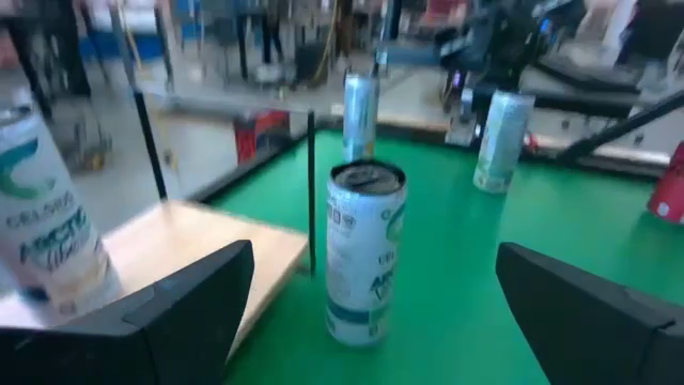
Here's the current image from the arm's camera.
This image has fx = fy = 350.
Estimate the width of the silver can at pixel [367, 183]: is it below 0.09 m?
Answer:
Yes.
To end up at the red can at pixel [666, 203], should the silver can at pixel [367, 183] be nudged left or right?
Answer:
Right.
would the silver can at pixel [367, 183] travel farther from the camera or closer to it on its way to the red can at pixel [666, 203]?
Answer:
Farther.
